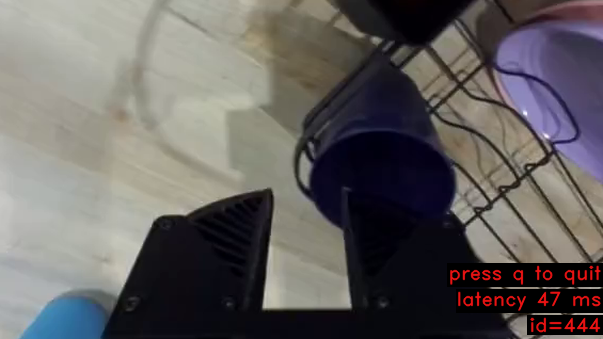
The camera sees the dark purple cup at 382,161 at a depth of 26.8 centimetres.
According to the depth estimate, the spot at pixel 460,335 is 11.2 centimetres from the camera.
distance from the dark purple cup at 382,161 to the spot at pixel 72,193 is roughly 24.3 centimetres
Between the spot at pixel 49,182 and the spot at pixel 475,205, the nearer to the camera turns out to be the spot at pixel 49,182.
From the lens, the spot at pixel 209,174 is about 32.3 centimetres away.
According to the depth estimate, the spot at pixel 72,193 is 31.0 centimetres from the camera.
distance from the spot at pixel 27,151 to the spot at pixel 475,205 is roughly 39.1 centimetres
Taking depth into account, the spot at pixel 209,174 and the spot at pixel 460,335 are 24.7 centimetres apart.
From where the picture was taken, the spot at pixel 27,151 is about 29.2 centimetres away.
